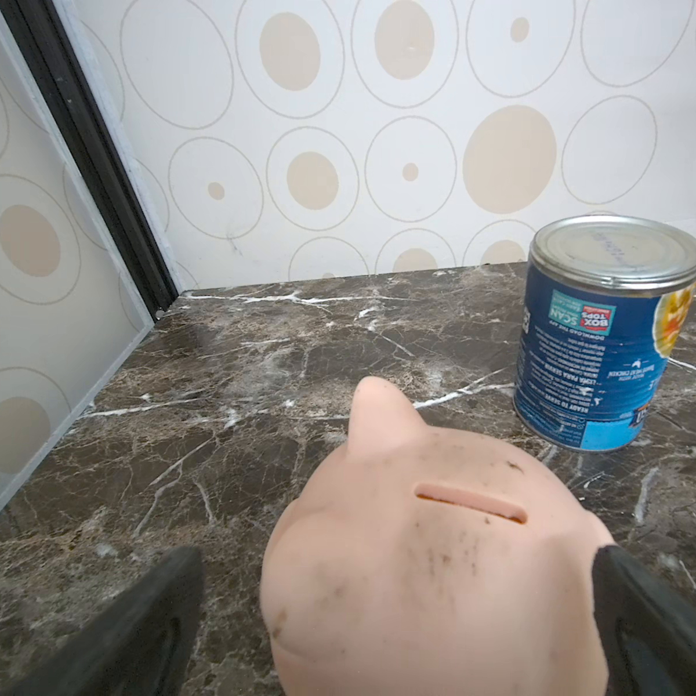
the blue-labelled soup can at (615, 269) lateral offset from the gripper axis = right 0.109 metres
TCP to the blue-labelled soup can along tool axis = 0.126 metres
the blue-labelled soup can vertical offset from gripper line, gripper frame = up 0.033 metres
